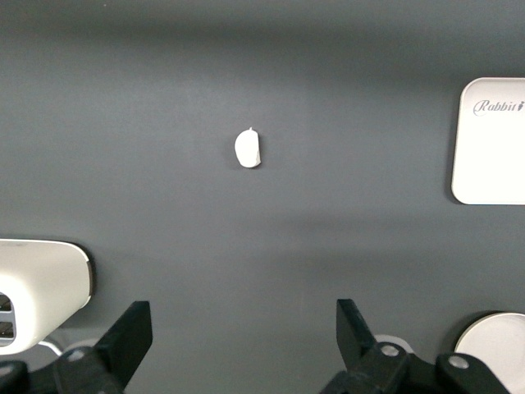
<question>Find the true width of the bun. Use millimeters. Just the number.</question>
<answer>42</answer>
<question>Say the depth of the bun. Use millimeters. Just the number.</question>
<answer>546</answer>
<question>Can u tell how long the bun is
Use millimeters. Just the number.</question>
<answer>66</answer>
